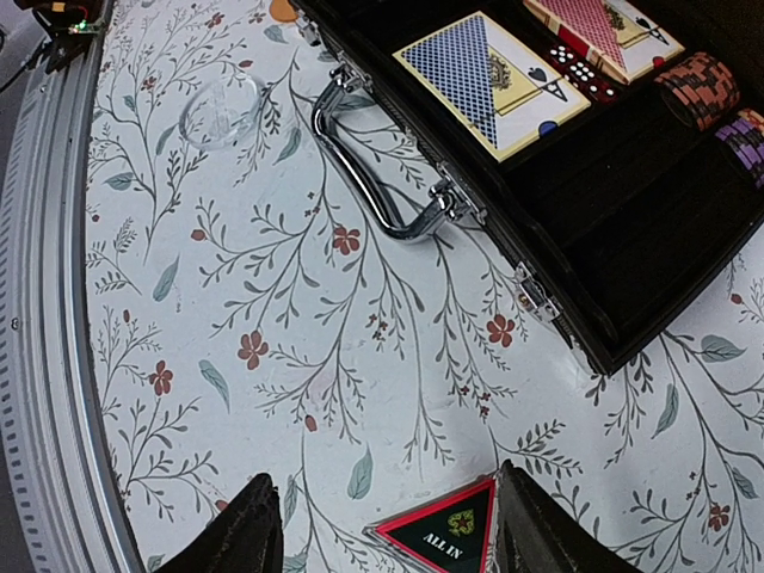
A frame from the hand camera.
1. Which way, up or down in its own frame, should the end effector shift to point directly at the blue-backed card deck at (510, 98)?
up
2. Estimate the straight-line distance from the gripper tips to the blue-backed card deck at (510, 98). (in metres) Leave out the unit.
0.180
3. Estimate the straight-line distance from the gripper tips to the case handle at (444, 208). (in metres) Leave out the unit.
0.121
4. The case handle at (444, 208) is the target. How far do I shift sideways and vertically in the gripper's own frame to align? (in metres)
0.026 to the right and 0.043 up
